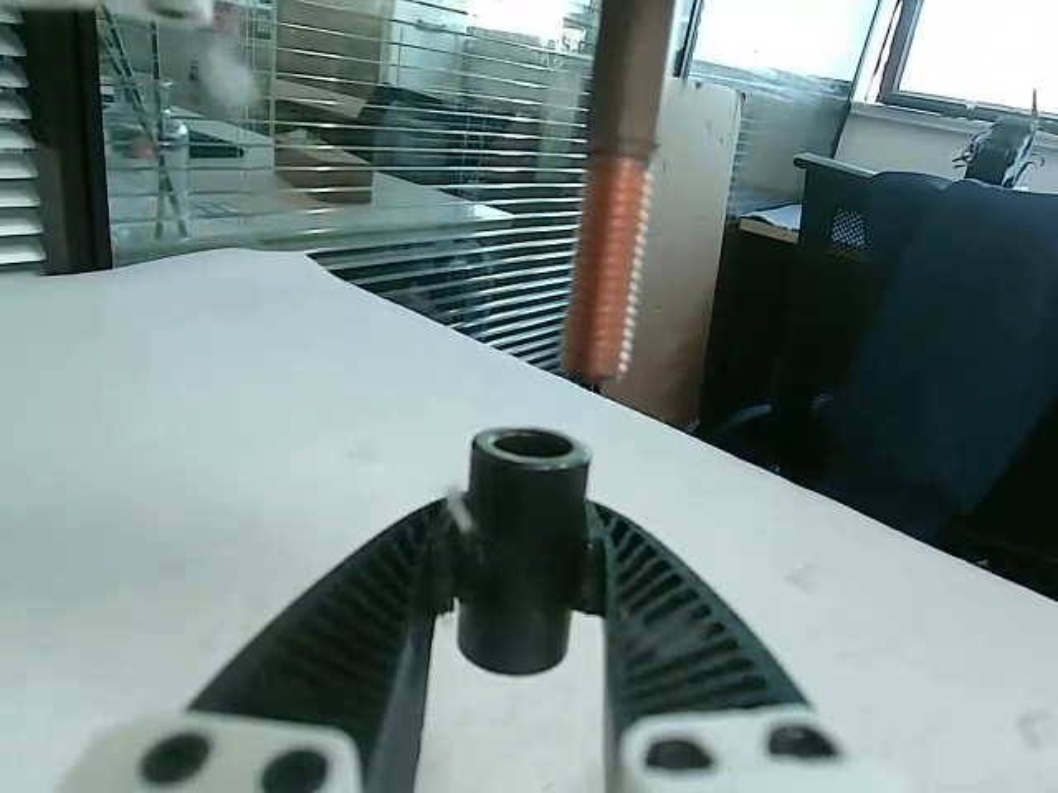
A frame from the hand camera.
Query: How about the sleeve, does it exceed 0.06 m across?
A. Yes
B. No
Result: B. No
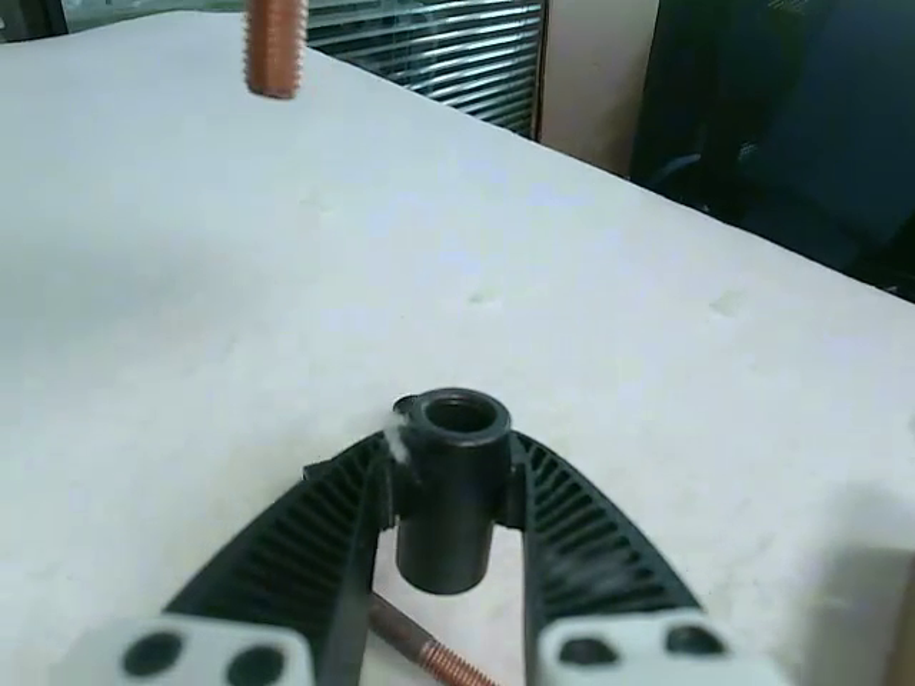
Query: How about the black sleeve, does it exceed 0.05 m across?
A. Yes
B. No
Result: B. No
